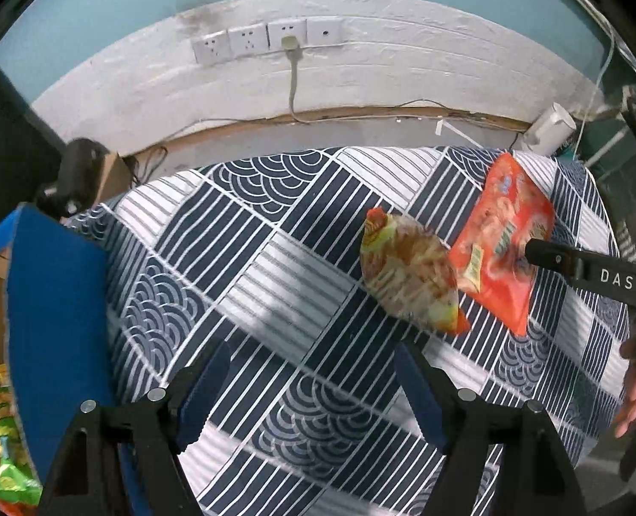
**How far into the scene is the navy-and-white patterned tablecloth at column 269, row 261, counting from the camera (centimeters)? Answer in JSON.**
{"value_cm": 18.6}

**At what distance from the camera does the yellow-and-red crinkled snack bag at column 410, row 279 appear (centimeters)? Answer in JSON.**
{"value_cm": 14.7}

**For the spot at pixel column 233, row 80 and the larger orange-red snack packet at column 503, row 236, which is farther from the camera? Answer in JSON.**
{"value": "spot at pixel column 233, row 80"}

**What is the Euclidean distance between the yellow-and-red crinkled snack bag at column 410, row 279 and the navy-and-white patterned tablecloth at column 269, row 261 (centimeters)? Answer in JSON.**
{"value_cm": 9.8}

